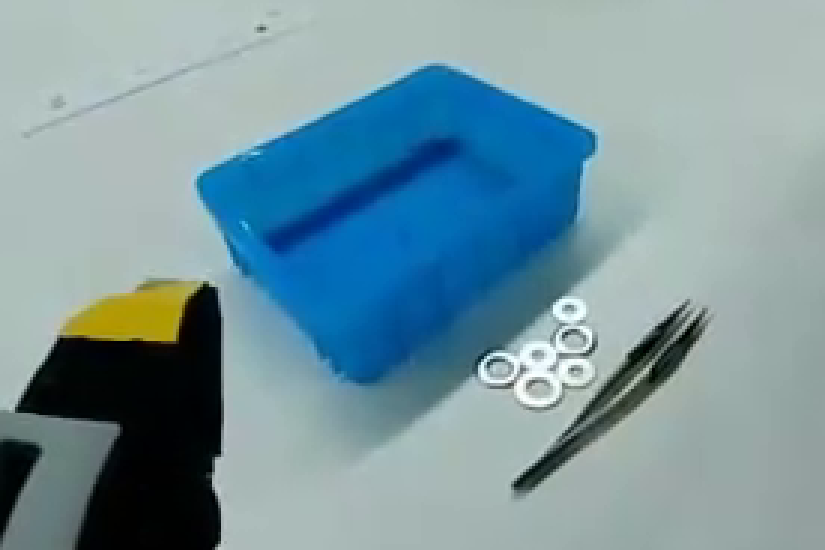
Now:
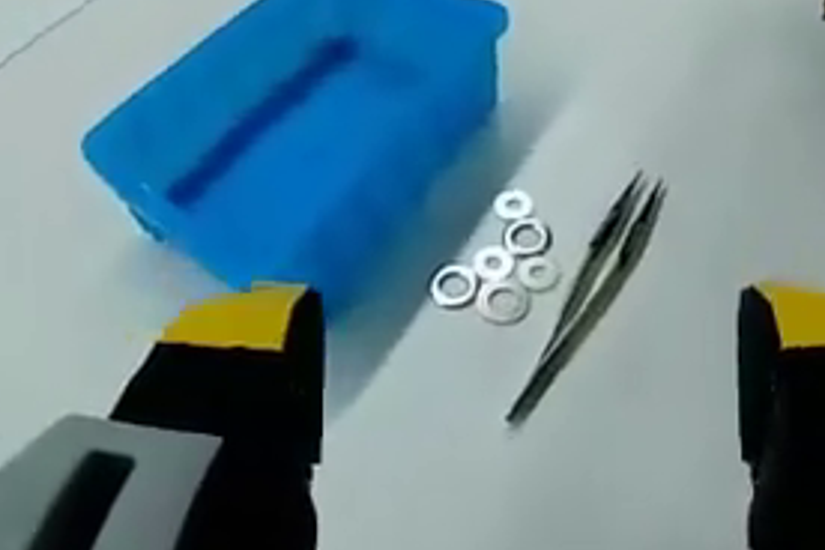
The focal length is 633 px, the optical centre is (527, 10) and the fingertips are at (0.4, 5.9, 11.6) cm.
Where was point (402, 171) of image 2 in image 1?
[476, 263]
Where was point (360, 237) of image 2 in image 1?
[426, 312]
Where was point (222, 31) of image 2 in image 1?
[343, 111]
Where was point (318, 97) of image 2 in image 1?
[418, 184]
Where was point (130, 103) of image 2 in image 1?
[248, 154]
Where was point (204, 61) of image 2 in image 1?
[322, 134]
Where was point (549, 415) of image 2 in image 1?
[558, 490]
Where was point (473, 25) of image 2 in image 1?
[565, 146]
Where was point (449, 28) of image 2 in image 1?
[543, 145]
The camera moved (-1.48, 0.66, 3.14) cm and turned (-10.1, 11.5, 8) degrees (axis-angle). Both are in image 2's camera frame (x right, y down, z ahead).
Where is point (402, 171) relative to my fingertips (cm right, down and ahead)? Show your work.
In image 1: (476, 263)
Lens distortion: too large to triangulate
Depth by eye ≈ 23.7 cm
Right of the camera ≈ -4.9 cm
Down from the camera ≈ 6.3 cm
From the fingertips = (right, down, depth) - fingertips = (-4.9, 6.3, 23.7) - (0.4, 5.9, 11.6) = (-5.3, 0.4, 12.1) cm
Is that point where the fingertips would close? no
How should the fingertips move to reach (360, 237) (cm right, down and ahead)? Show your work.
In image 1: (426, 312)
Lens distortion: too large to triangulate
Depth by eye ≈ 21.9 cm
Right of the camera ≈ -6.2 cm
Down from the camera ≈ 8.4 cm
From the fingertips = (right, down, depth) - fingertips = (-6.2, 8.4, 21.9) - (0.4, 5.9, 11.6) = (-6.6, 2.5, 10.3) cm
Is that point where the fingertips would close? no
